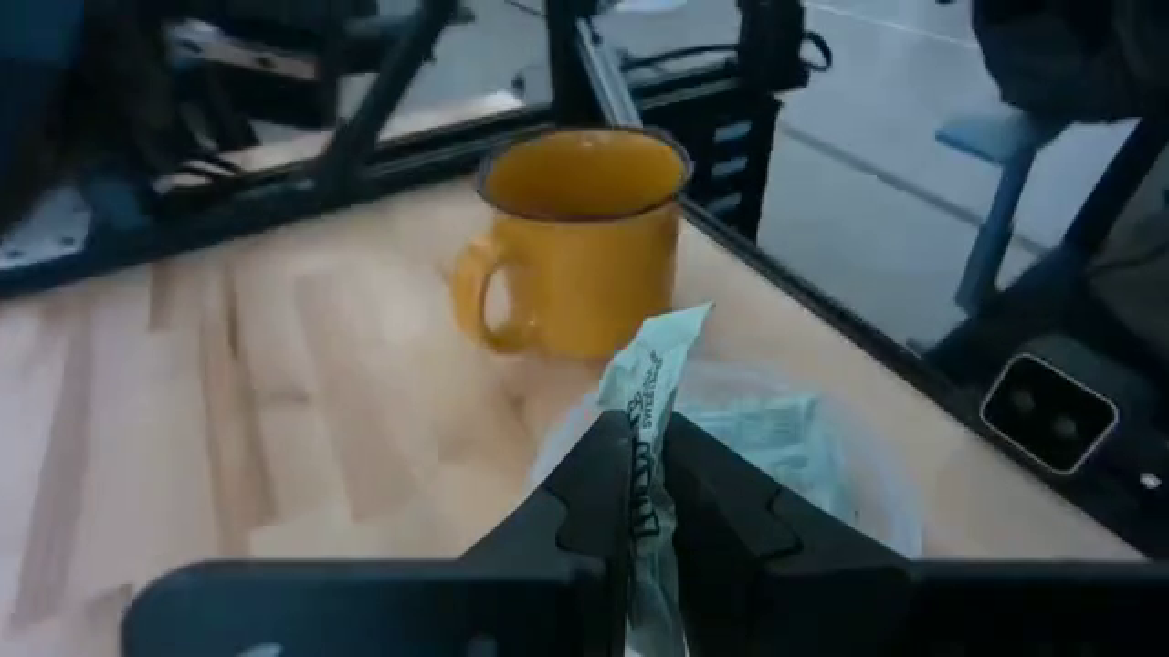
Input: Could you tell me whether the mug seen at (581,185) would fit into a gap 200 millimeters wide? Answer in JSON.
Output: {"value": true}
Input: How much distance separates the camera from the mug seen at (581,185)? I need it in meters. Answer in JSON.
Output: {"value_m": 0.346}
